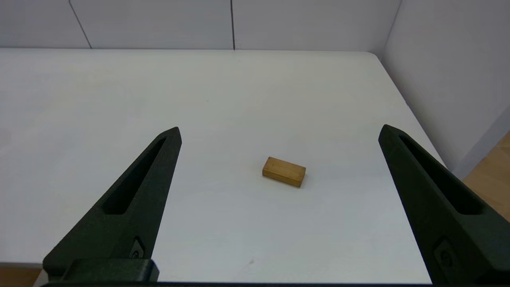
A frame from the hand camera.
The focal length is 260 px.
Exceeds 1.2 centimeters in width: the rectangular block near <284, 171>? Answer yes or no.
yes

